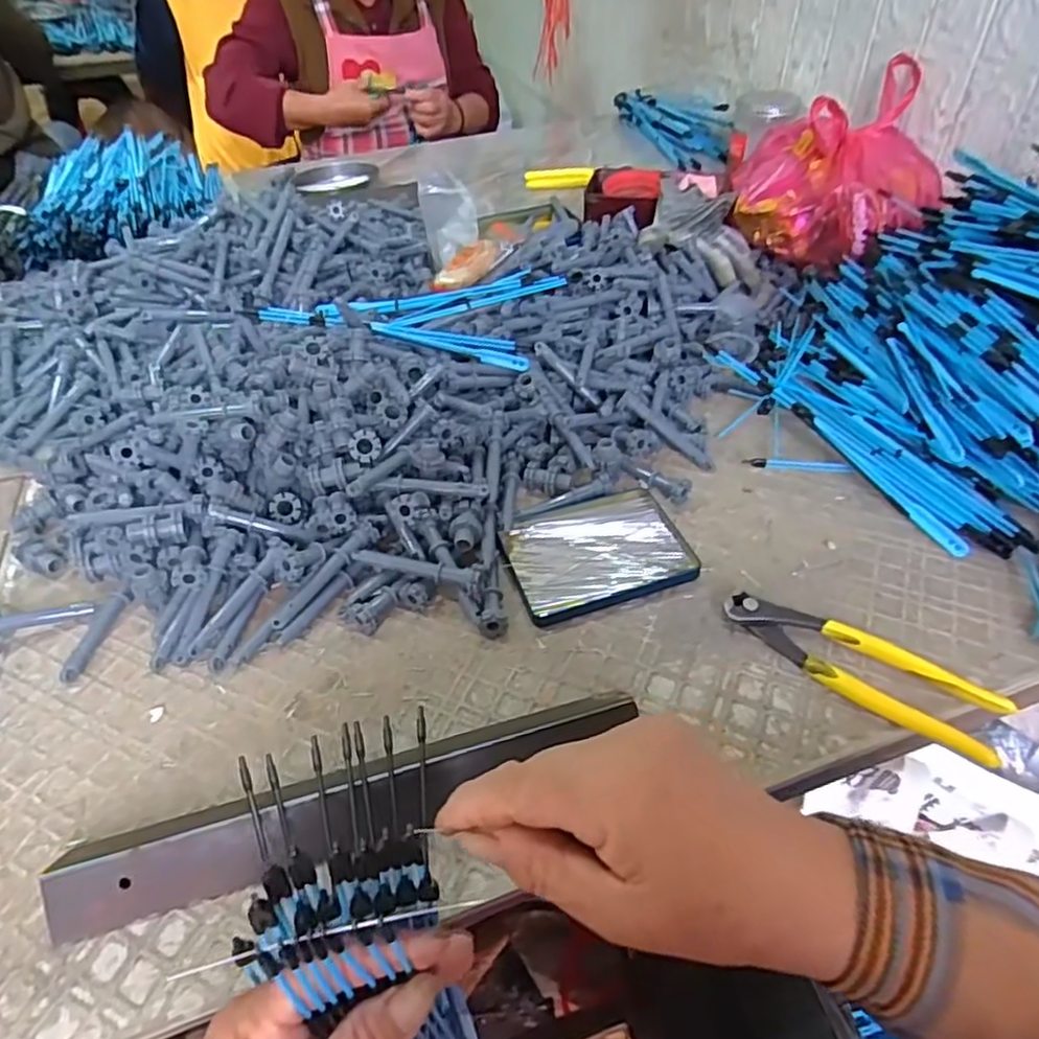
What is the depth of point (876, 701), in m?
0.406
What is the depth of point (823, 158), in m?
0.710
